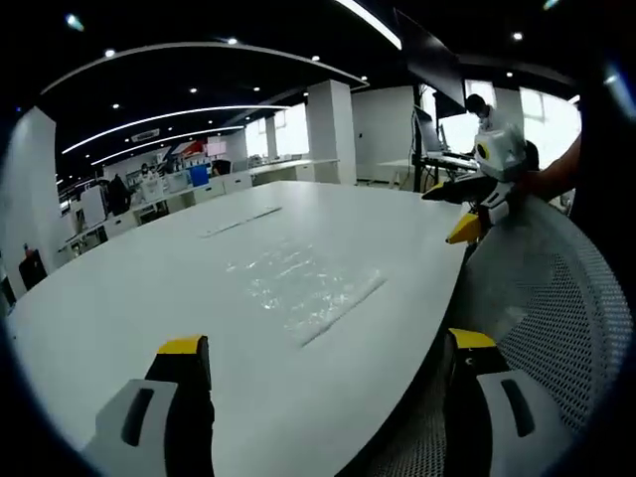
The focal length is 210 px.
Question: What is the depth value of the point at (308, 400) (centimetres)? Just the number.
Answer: 14.8

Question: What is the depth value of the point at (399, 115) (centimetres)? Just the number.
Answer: 411.5

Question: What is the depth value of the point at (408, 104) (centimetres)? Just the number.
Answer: 386.8

